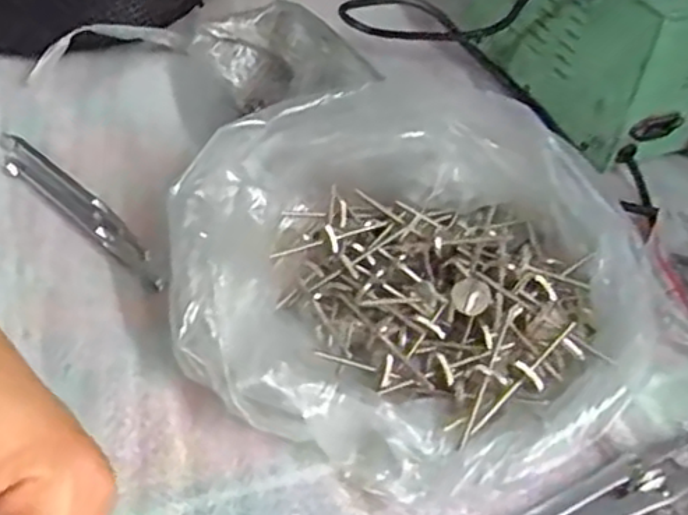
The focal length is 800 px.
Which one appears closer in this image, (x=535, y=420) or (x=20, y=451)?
(x=20, y=451)

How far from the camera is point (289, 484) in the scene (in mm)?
297

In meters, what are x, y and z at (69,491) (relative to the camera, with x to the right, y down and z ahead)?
(-0.066, 0.057, 0.191)

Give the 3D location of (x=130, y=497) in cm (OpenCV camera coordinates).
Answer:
(-7.7, 8.6, 28.7)

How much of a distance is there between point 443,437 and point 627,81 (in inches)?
8.35

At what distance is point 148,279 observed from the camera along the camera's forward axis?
35.4 centimetres

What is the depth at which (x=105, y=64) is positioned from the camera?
0.467 m

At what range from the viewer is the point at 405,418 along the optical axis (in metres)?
0.294

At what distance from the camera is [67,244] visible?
37.2cm

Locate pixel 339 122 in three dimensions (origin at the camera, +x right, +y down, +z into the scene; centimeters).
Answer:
(-0.2, -6.3, 37.5)

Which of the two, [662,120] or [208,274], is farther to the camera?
[662,120]

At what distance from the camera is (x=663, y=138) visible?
43.0 centimetres

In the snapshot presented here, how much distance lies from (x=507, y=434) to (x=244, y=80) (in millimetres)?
264

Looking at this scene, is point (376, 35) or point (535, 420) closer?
point (535, 420)

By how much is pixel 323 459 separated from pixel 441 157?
14.4cm

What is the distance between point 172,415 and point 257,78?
0.231 m

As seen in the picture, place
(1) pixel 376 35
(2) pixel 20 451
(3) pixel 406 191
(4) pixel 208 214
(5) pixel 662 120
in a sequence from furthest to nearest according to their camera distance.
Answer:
(1) pixel 376 35 > (5) pixel 662 120 > (3) pixel 406 191 > (4) pixel 208 214 > (2) pixel 20 451

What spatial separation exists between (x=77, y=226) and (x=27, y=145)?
66 mm

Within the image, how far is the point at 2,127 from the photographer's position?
418 mm

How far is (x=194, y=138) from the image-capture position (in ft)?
1.403

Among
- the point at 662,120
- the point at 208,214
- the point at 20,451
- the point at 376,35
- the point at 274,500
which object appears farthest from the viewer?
the point at 376,35

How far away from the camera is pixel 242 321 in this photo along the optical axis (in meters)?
0.311

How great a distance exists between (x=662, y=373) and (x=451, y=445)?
0.357ft
